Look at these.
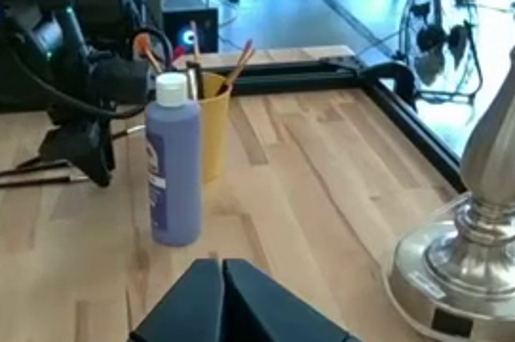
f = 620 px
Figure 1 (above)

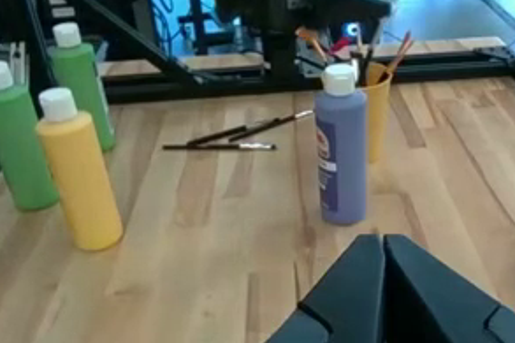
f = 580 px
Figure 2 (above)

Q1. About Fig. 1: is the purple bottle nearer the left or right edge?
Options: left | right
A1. left

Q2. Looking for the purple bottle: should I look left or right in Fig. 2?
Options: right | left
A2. right

